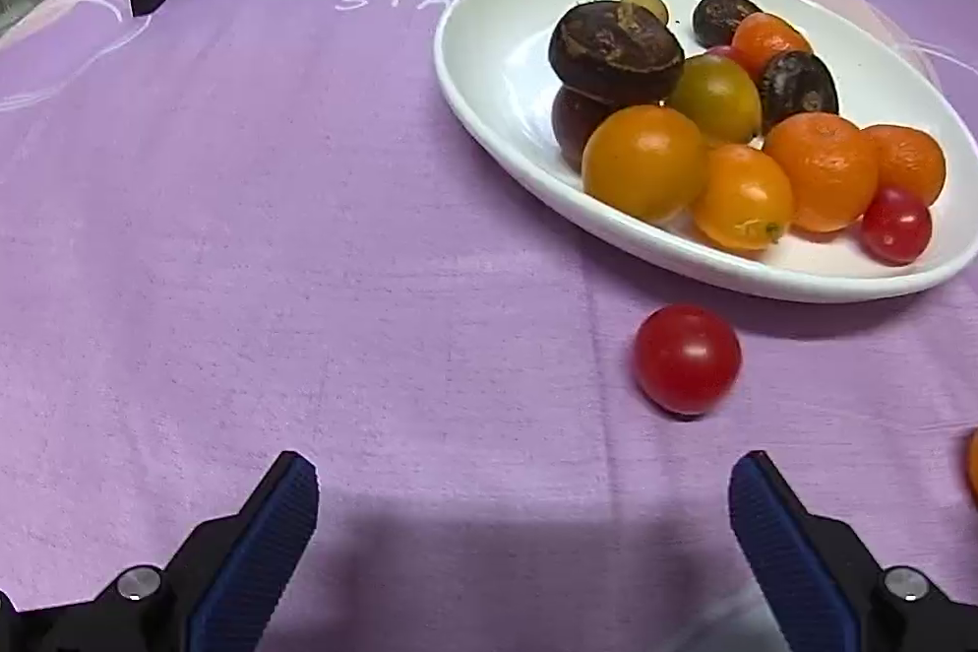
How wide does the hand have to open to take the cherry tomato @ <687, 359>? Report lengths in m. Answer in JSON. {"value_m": 0.031}
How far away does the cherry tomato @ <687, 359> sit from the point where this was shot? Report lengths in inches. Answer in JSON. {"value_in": 6.0}
